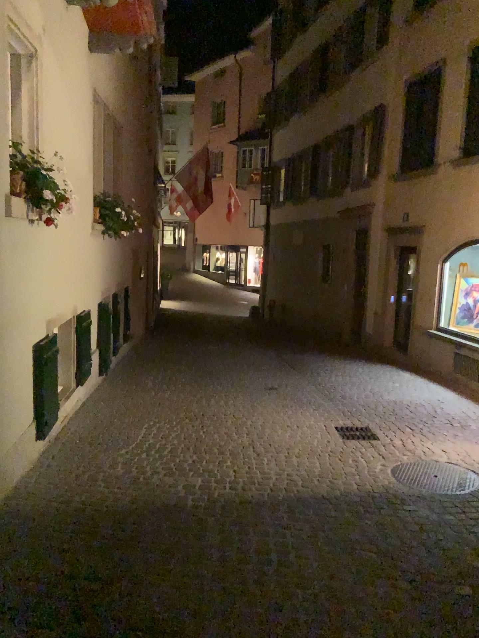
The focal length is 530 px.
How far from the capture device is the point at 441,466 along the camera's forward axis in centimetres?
464

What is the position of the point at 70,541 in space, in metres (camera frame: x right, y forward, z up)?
(-0.99, 3.11, -1.34)

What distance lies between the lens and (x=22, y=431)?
393 cm

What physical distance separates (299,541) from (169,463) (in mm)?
1528

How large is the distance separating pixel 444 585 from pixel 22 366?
123 inches

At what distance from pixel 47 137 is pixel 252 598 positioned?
12.0 ft

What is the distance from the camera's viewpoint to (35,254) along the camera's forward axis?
13.4ft

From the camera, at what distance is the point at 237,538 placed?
3.25m

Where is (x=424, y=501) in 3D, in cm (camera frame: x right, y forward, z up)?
(138, 394, -140)

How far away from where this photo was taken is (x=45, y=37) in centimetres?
437

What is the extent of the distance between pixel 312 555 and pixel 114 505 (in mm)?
1375

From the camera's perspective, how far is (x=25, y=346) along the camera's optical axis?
4016 millimetres

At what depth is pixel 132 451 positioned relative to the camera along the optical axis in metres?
4.65

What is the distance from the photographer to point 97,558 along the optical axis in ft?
9.65

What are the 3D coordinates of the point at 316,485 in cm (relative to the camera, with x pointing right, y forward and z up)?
(61, 412, -135)

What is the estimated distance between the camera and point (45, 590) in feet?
8.66
